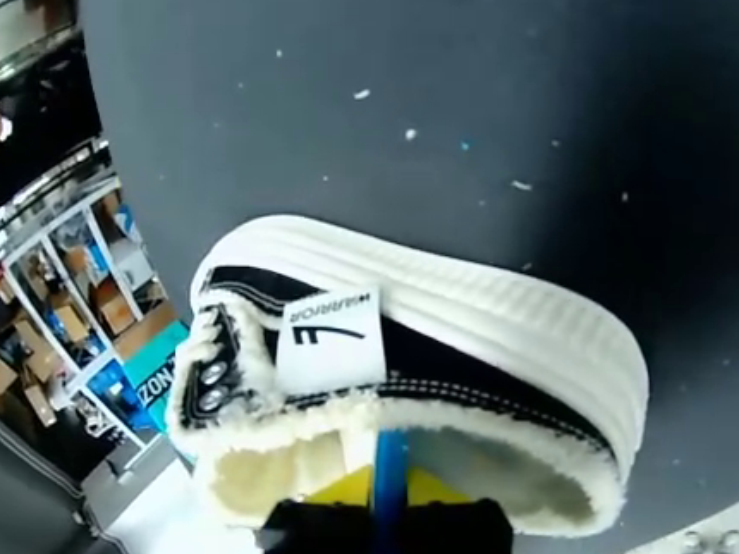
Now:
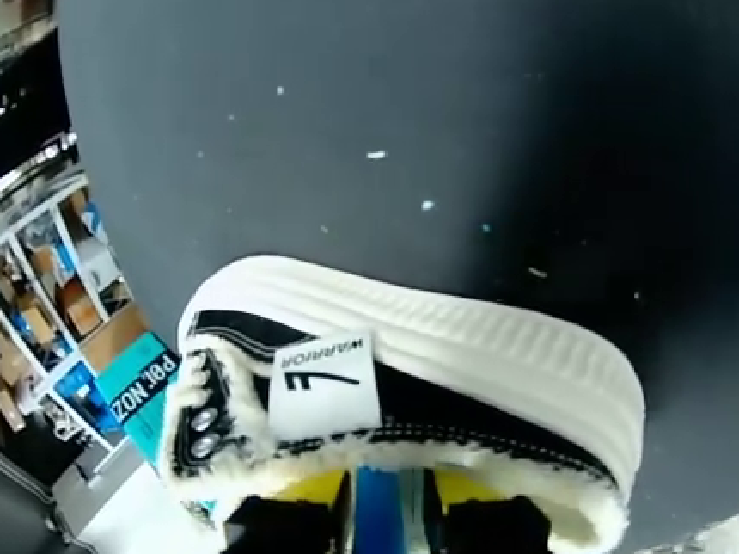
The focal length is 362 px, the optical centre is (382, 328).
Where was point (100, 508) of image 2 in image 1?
[129, 503]
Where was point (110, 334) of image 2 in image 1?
[144, 332]
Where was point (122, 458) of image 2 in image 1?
[154, 455]
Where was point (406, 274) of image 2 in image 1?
[418, 237]
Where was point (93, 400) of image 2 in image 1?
[126, 397]
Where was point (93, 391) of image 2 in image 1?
[126, 388]
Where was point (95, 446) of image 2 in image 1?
[127, 443]
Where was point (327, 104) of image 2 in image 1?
[335, 76]
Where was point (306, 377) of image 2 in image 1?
[314, 331]
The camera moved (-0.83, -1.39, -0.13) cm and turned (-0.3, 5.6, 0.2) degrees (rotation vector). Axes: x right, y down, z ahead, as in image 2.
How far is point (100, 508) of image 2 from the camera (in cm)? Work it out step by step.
Match in image 1: (129, 503)
Lens distortion: too large to triangulate
Depth by eye ≈ 293.0 cm
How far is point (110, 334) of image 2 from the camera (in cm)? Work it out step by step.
Match in image 1: (144, 332)
Lens distortion: too large to triangulate
Depth by eye ≈ 204.8 cm
